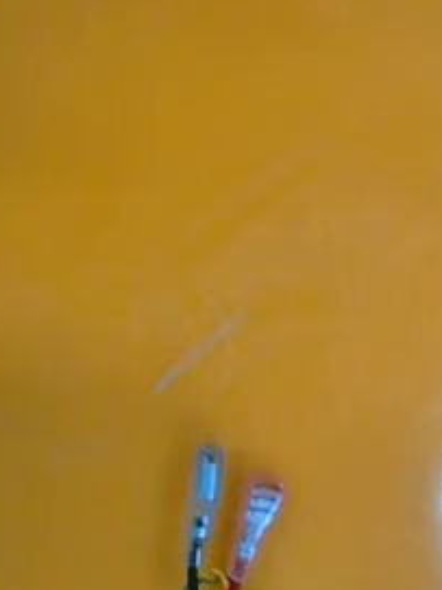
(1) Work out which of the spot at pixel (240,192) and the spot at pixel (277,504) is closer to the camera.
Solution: The spot at pixel (240,192), it seems.
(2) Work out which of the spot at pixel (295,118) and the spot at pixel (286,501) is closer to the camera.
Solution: The spot at pixel (295,118), it seems.
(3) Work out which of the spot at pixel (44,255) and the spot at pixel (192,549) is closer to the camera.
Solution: The spot at pixel (44,255), it seems.
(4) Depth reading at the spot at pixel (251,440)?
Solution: 0.164 m, roughly.
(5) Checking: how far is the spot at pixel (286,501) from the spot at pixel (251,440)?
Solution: It comes to 0.016 m.
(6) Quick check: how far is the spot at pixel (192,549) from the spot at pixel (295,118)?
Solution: roughly 0.091 m
